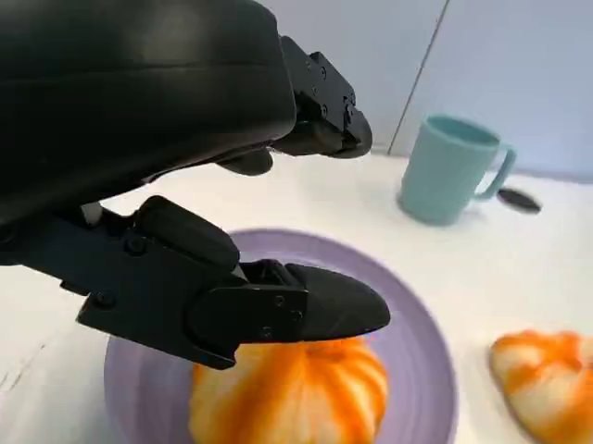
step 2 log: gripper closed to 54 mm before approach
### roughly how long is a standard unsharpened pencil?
A standard unsharpened pencil is about 19 cm long.

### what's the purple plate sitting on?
The purple plate is on the white tabletop.

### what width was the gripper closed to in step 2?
54 mm

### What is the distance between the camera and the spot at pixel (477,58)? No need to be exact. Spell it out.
seventeen inches

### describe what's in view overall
A black robotic gripper reaches over a purple plate holding an orange and cream bun-like item. A similar item lies on the white surface to the right, and a teal mug stands further back. The background is a plain pale wall or panel with a dark seam.

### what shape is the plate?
Round

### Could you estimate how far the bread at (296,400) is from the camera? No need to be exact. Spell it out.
six inches

